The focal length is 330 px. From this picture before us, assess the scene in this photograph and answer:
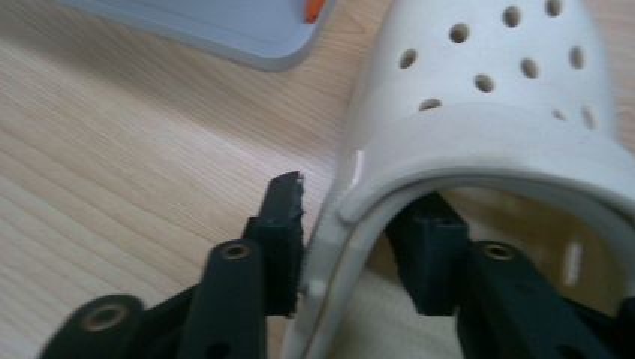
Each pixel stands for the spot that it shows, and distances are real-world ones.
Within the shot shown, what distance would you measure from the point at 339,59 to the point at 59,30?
18.4 centimetres

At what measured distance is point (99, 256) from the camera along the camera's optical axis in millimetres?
165

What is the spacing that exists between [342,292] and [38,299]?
0.551 ft

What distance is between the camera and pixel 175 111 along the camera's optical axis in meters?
0.187

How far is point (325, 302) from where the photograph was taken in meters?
0.085

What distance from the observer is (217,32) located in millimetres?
189

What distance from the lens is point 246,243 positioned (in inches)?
2.89

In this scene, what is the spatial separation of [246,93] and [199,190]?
0.061m

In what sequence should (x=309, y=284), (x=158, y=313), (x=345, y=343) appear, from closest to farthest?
1. (x=158, y=313)
2. (x=309, y=284)
3. (x=345, y=343)

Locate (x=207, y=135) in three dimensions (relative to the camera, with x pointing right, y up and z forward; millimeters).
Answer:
(-61, 24, 181)

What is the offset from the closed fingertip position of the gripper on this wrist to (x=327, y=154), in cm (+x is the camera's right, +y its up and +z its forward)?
(-0.3, 1.9, 6.0)

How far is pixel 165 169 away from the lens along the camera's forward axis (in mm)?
177

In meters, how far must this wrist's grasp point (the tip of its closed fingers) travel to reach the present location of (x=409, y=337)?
0.078

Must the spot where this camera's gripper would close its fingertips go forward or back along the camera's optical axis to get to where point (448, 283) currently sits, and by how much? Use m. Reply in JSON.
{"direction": "back", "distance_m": 0.037}

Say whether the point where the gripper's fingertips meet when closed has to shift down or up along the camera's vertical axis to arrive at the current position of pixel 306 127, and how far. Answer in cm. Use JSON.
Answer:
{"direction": "up", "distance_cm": 3.4}

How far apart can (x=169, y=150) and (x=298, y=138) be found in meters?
0.072

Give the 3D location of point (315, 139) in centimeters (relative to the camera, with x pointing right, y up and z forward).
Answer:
(-0.1, 2.1, 17.5)

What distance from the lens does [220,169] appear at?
0.572 ft

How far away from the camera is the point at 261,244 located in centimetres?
7.6

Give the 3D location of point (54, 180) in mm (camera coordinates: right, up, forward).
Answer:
(-146, -1, 179)

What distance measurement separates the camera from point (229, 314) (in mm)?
55

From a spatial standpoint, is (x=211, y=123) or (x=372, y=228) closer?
(x=372, y=228)

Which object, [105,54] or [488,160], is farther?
[105,54]

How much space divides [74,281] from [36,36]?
0.164 metres

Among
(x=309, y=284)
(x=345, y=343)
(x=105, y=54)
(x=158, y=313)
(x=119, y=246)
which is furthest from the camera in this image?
(x=105, y=54)

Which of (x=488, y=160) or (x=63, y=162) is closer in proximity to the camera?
(x=488, y=160)

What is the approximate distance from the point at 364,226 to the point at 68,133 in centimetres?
19.4
